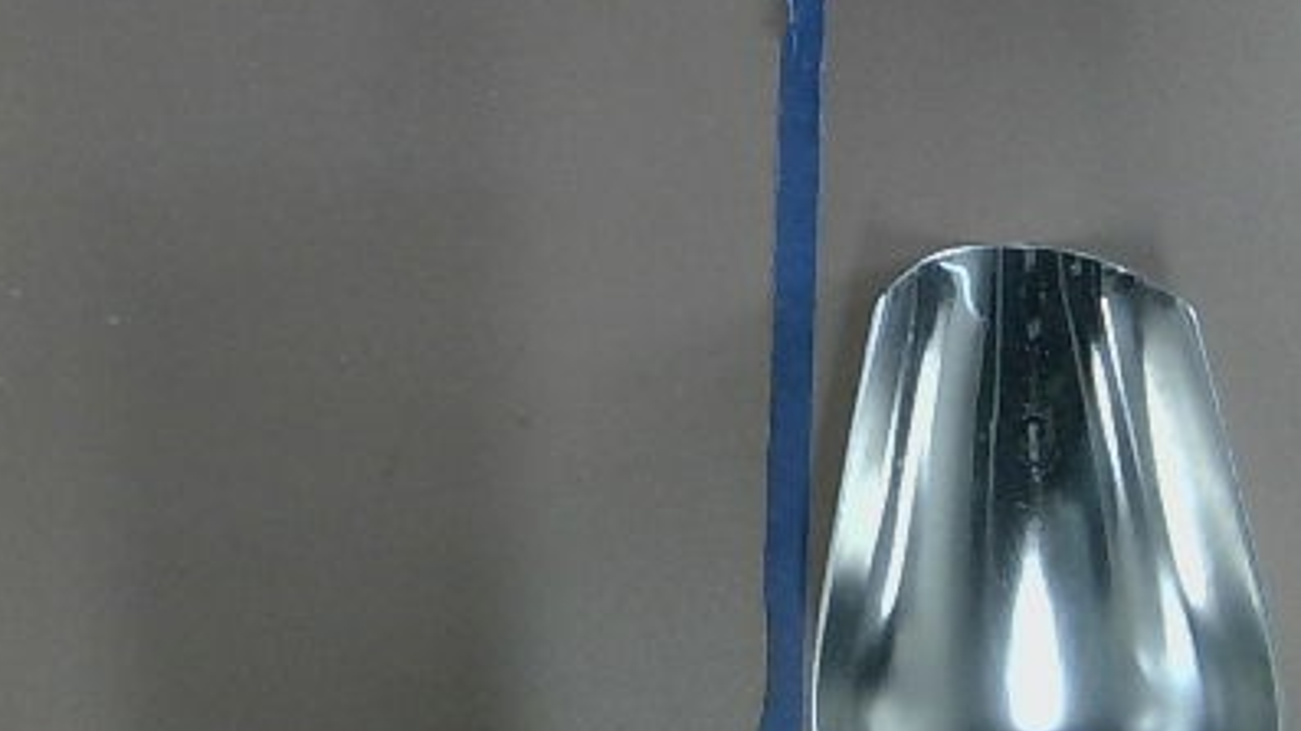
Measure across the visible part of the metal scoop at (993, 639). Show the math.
True size ≈ 10.2 cm
Edge pixels: (814, 639), (1273, 639)
Size in the image = 1273 − 814 = 459 px
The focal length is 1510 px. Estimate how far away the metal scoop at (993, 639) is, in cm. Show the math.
Distance = focal length × true size ÷ size in the image = 1510 × 10.2 ÷ 459 = 33.6 cm
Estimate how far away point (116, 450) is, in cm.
35.2
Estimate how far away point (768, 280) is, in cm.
35.3
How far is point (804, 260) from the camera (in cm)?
35.3
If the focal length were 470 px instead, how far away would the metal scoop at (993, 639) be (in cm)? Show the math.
Distance = focal length × true size ÷ size in the image = 470 × 10.2 ÷ 459 = 10.4 cm
